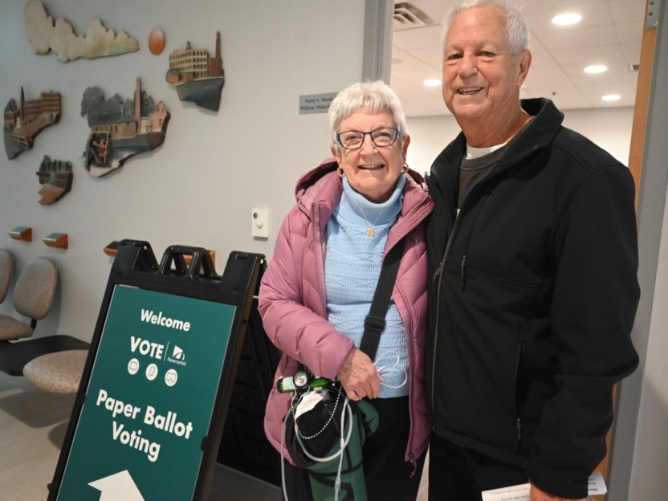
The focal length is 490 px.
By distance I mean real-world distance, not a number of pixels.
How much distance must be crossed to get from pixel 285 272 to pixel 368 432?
1.52 ft

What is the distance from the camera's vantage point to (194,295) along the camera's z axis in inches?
75.0

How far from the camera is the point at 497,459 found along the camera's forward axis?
1.06m

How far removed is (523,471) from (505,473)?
0.04 metres

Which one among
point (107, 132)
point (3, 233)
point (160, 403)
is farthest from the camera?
point (3, 233)

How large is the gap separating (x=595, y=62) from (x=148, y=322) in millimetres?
5660

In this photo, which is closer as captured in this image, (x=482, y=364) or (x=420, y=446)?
(x=482, y=364)

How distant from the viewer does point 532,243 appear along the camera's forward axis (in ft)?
3.12

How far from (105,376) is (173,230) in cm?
90

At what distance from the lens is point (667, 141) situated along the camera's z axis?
61.5 inches

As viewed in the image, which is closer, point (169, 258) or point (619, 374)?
point (619, 374)

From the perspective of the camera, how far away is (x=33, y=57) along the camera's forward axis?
3.15 m

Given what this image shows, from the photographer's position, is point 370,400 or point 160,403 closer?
point 370,400

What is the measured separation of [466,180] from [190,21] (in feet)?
6.21

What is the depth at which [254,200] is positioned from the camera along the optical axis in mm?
2327

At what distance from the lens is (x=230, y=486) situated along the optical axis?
88.2 inches

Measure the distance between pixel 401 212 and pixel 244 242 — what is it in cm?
127

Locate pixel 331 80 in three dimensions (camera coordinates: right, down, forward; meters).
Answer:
(-0.01, -0.71, 2.05)

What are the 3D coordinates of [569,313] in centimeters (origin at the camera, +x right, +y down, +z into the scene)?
(43, 12, 91)

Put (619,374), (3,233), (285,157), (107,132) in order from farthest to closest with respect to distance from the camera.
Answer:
(3,233)
(107,132)
(285,157)
(619,374)

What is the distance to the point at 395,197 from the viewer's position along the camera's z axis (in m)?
1.25

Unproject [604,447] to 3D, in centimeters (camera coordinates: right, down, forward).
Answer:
(50, 37, 92)

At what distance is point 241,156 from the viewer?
2.34 metres
